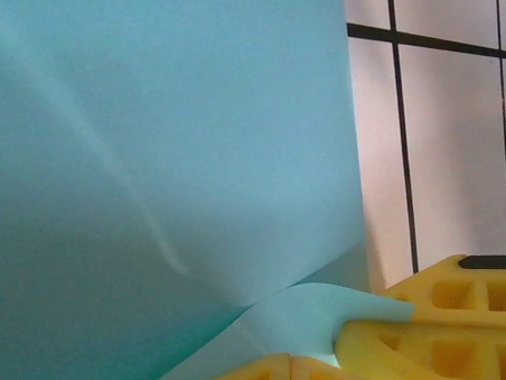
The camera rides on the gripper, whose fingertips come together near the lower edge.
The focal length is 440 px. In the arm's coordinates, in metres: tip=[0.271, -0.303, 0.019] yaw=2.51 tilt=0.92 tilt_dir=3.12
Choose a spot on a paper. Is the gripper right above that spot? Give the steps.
Paper: pixel (148, 148)
Going straight down, the gripper lands at: (252, 368)
Gap right in the picture ≈ -0.027 m
Gap up in the picture ≈ 0.047 m
Picture right, in the arm's axes = (cos(yaw), sin(yaw)) = (cos(2.51), sin(2.51)) = (-0.807, 0.590)
Picture up, in the arm's axes = (-sin(yaw), cos(yaw)) = (-0.590, -0.807)
Move = gap right * picture right + gap up * picture up = -0.027 * (-0.807, 0.590) + 0.047 * (-0.590, -0.807) = (-0.006, -0.054) m
Target = tip + move = (0.271, -0.303) + (-0.006, -0.054) = (0.265, -0.357) m
Distance to move = sqrt((-0.006)^2 + (-0.054)^2) = 0.054 m
Lined up (within 0.02 m)? 0.054 >= 0.02, so no
